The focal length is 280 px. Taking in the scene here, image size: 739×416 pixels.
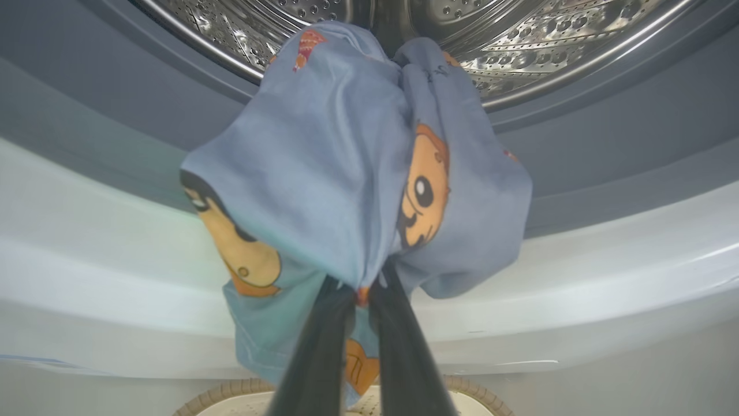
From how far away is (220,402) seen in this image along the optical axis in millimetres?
203
